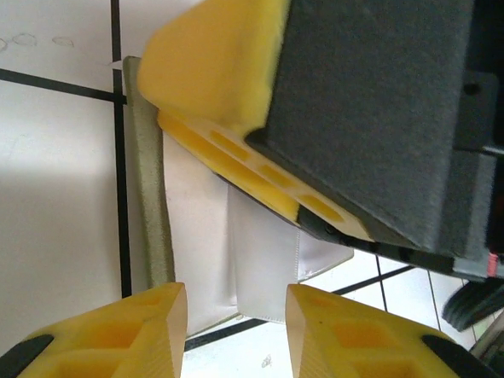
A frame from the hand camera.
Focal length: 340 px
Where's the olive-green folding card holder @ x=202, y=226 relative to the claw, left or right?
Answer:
Left.
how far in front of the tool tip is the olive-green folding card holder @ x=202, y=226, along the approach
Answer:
52 mm.
